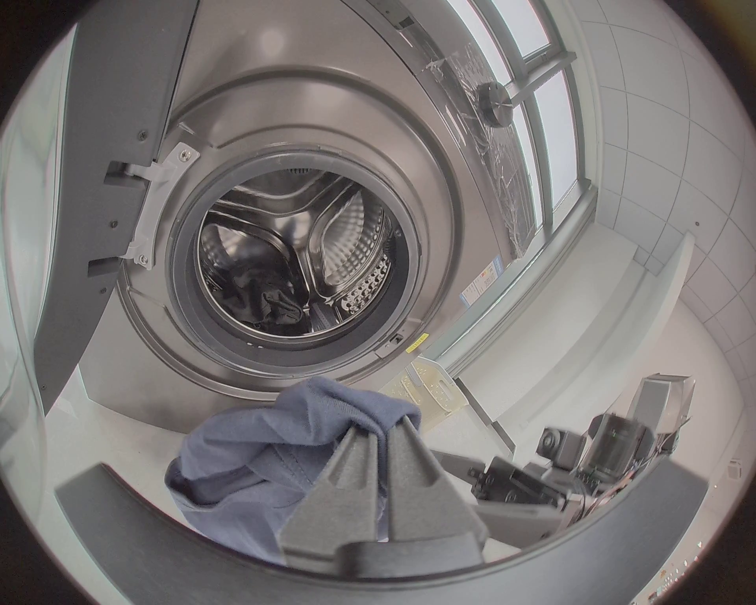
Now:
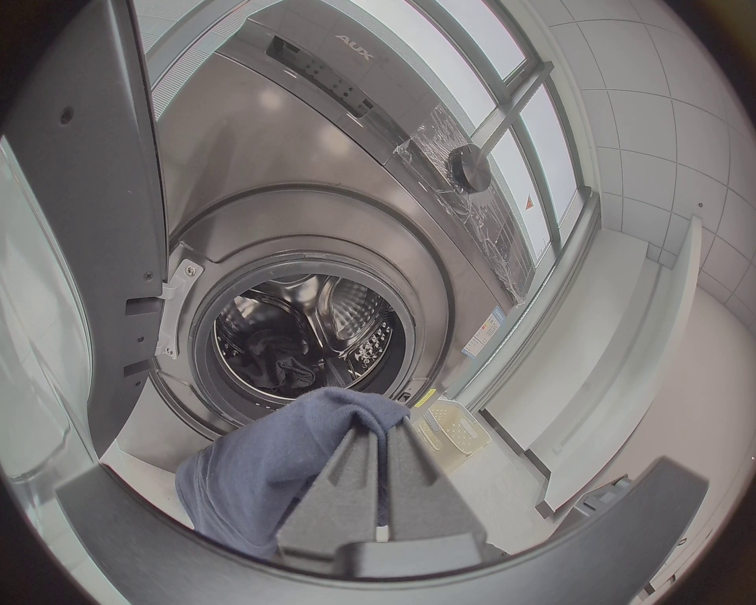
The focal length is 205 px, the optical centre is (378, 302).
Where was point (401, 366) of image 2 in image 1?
[399, 302]
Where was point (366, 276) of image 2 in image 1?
[380, 185]
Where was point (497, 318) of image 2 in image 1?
[496, 268]
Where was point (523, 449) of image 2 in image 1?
[491, 420]
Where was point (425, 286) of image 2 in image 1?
[436, 212]
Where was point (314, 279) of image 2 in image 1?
[308, 212]
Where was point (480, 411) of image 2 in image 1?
[454, 379]
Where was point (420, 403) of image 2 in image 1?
[411, 349]
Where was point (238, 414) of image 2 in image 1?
[217, 344]
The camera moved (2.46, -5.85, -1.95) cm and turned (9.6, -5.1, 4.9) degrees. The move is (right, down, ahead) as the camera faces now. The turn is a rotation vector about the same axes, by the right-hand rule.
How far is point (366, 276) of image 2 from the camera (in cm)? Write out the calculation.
In image 1: (380, 185)
Lens distortion: too large to triangulate
Estimated depth ≈ 23.1 cm
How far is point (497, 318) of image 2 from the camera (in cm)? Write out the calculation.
In image 1: (496, 268)
Lens distortion: too large to triangulate
Estimated depth ≈ 36.6 cm
